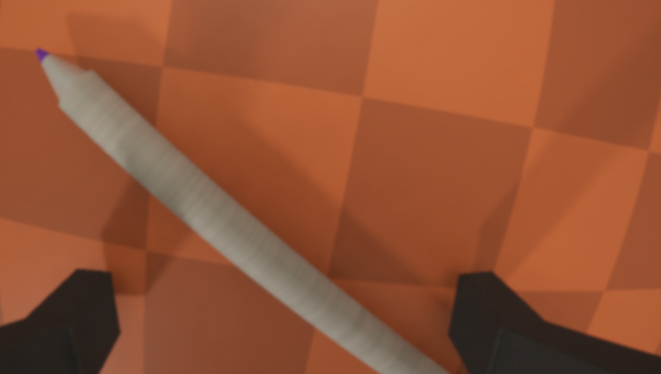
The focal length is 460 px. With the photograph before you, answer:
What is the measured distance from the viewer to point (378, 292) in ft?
0.363

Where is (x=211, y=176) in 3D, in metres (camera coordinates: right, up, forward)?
(-0.026, 0.002, 0.097)

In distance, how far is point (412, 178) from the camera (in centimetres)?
10.3

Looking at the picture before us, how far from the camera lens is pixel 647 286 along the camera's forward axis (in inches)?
4.89

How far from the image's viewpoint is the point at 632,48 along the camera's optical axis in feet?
0.328

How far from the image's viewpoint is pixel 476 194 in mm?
106

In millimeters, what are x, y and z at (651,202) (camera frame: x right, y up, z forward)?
(95, -7, 115)

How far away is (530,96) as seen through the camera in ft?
0.329

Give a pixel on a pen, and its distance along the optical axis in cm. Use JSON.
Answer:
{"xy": [248, 238], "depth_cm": 9.2}

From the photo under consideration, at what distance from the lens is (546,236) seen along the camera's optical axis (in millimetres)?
112

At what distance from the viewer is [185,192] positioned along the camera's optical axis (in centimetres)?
8.7

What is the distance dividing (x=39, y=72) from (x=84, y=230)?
38 millimetres
